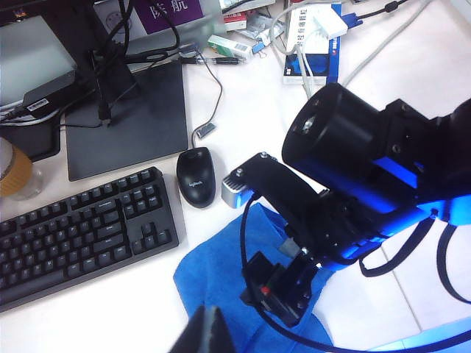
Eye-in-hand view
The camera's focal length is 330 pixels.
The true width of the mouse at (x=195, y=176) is 6 cm.
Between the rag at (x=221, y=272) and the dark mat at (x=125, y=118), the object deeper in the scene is the dark mat.
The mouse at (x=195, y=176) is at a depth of 53 cm.
